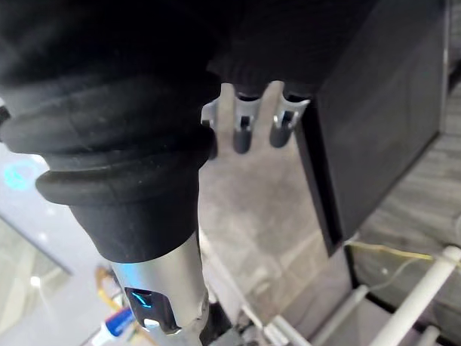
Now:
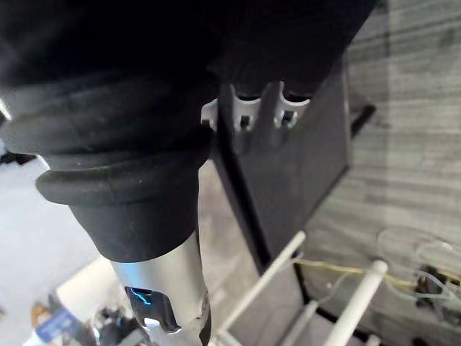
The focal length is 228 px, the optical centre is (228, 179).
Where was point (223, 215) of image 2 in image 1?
[296, 186]
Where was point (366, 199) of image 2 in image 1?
[447, 176]
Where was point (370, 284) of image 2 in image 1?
[439, 274]
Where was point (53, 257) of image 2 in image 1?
hidden
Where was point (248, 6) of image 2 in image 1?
on the gripper
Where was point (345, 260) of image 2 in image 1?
[409, 245]
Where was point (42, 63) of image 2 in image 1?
on the gripper
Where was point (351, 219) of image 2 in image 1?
[424, 200]
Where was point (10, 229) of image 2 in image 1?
hidden
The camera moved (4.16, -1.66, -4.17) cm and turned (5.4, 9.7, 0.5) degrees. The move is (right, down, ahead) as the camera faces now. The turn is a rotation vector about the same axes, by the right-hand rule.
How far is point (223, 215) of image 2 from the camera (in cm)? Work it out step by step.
Same point in image 1: (296, 186)
Lens distortion: small
Without the rotation = (296, 186) rotated by (-5.4, -9.7, -0.5) degrees = (256, 207)
Disparity in x = 256 − 223 = 33 px
Pixels from centre = 256 − 228 = 28 px
Depth = (focal length × move right − pixels from centre × move ahead) ÷ disparity = (228 × 4.16 − 28 × (-4.17)) ÷ 33 = (948.48 − (-116.76)) ÷ 33 = 1065.24 ÷ 33 = 32.3 cm
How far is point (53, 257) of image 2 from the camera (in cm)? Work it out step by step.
Same point in image 1: hidden, so can't triangulate
Depth by eye ≈ 59.4 cm
